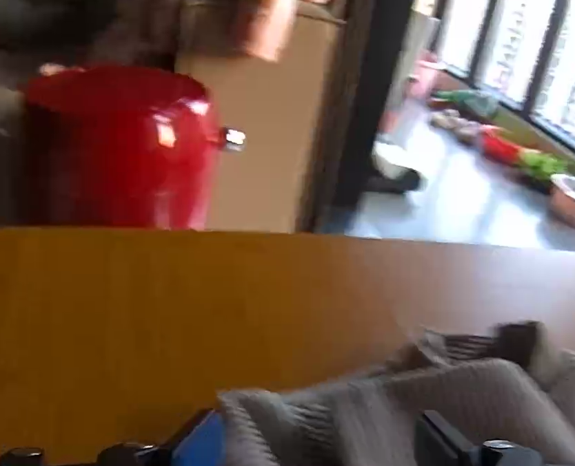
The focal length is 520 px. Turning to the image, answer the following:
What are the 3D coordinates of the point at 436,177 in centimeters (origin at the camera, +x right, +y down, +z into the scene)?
(62.1, -24.1, 210.6)

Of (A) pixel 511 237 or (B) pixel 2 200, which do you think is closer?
(B) pixel 2 200

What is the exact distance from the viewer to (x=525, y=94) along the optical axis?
111.89 inches

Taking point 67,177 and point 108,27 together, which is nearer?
point 67,177

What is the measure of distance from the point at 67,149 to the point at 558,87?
9.388 ft

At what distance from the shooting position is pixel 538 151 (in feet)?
8.020

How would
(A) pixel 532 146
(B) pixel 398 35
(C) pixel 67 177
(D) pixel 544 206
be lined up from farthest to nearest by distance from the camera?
(A) pixel 532 146, (D) pixel 544 206, (B) pixel 398 35, (C) pixel 67 177

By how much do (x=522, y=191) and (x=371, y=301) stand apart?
2.197 metres

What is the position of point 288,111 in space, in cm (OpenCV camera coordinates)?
(0.0, -19.3, 79.8)

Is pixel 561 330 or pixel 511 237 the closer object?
pixel 561 330

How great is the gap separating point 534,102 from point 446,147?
77.5 cm

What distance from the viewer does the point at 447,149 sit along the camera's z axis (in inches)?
99.18

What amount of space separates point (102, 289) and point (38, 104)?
29.6cm

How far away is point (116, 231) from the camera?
1.126ft

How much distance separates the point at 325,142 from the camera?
107.9cm

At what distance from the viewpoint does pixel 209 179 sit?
622 millimetres

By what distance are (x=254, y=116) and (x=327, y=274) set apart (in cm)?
49.5

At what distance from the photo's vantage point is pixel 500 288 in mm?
369

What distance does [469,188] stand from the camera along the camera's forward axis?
6.899ft

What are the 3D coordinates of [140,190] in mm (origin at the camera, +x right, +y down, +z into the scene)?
(-153, -47, 525)

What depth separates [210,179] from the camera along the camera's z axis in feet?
2.041

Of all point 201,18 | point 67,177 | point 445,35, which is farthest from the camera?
point 445,35

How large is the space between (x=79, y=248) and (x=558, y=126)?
2.897 metres
